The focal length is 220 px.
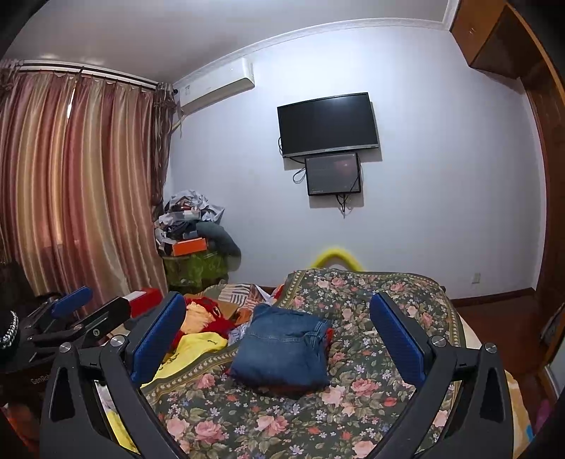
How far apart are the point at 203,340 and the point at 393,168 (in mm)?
1561

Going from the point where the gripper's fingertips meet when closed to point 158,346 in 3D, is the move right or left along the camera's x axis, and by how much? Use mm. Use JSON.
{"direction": "left", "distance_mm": 53}

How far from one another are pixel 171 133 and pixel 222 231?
4.433 feet

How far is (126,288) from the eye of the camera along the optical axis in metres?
1.511

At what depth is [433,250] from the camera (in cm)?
134.8

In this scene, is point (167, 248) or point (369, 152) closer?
point (369, 152)

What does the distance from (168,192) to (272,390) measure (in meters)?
2.250

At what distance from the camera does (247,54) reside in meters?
1.583

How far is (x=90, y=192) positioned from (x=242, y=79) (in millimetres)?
1591

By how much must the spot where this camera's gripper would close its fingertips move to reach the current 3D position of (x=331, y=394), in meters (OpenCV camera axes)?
(0.124, 0.327, 0.252)

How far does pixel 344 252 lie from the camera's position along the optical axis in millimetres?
1636

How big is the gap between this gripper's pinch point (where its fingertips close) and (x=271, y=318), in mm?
550

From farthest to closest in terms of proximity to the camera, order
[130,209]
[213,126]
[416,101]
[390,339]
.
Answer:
[213,126]
[130,209]
[416,101]
[390,339]

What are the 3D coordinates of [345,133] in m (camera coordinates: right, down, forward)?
(0.499, -0.720, 1.401)

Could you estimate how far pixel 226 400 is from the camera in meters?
0.392

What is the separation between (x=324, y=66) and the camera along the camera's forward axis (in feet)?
4.525

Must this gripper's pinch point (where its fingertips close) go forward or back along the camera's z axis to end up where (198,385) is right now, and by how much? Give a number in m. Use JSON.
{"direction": "forward", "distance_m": 0.291}

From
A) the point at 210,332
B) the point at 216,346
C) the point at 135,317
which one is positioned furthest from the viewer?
the point at 135,317

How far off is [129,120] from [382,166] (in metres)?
2.277

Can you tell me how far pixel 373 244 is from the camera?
1.539 meters

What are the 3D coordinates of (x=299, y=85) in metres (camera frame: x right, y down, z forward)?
(0.198, -1.215, 1.493)

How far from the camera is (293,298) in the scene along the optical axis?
32.29 inches

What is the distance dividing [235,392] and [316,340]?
0.245m

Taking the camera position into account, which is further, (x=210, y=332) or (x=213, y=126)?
(x=213, y=126)

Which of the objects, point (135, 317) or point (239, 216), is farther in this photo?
point (239, 216)

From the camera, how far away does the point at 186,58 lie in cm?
152.1

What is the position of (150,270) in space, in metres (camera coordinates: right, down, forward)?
(-1.134, 0.342, 1.714)
